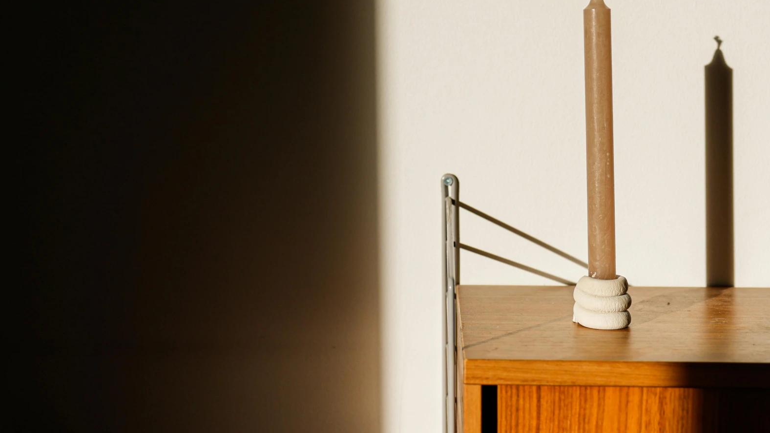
- Find the distance between the metal rod support seen at (523, 234) and the camera. (Unit: centimetres) Return JSON.
- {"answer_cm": 80.1}
- Find the distance between the tall taper candle seen at (598, 138) and the camera. (Unit: centimetres) Return JSON.
- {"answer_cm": 61.4}
- Find the distance between the surface at (479, 142) and the camera. (Unit: centimetres) Return JSON.
- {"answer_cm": 80.2}
- Find the distance between the surface at (528, 188) and the camera. (Unit: centimetres) Return JSON.
- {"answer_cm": 80.1}
- Find the distance between the surface at (257, 307) and the camera. (Unit: centimetres) Return JSON.
- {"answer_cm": 81.0}
- Find the distance between the surface at (5, 27) and the camera. (Unit: centimetres) Return JSON.
- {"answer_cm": 81.2}
